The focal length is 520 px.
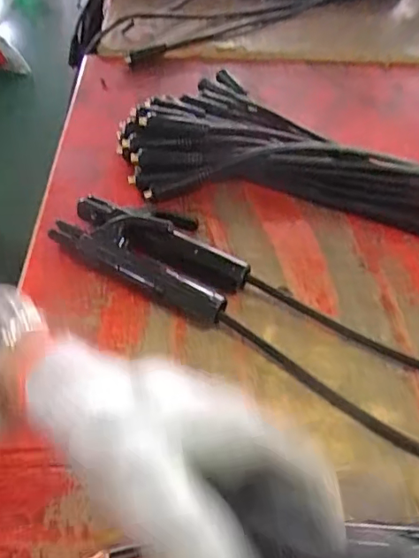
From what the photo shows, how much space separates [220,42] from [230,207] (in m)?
0.454

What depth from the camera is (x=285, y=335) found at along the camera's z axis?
0.470 m

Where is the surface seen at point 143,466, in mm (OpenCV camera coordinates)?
(-25, 69, 188)

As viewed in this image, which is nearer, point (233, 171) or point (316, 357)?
point (316, 357)

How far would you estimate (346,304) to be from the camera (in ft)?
1.651

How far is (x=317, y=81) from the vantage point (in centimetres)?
81.6

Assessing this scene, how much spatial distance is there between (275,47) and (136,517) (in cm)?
87.6

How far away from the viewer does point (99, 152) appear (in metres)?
0.660

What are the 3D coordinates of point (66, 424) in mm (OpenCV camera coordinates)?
(-59, 60, 209)

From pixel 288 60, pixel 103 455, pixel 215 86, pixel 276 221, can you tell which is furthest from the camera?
pixel 288 60

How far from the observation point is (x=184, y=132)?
61.1 cm

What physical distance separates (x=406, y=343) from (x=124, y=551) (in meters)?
0.301

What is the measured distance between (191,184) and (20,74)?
7.743 feet

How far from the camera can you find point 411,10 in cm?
114.3

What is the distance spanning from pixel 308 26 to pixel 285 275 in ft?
2.079

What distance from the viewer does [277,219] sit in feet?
1.894

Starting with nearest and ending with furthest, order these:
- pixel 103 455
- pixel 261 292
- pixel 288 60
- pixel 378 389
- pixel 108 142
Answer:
pixel 103 455 < pixel 378 389 < pixel 261 292 < pixel 108 142 < pixel 288 60

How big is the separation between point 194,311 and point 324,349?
119mm

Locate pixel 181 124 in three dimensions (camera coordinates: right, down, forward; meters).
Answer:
(-0.034, -0.182, 0.613)

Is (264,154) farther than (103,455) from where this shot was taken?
Yes

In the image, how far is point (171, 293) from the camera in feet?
1.542

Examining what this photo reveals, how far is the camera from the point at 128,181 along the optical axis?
59.7cm

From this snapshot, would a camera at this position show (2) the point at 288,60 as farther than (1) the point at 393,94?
Yes
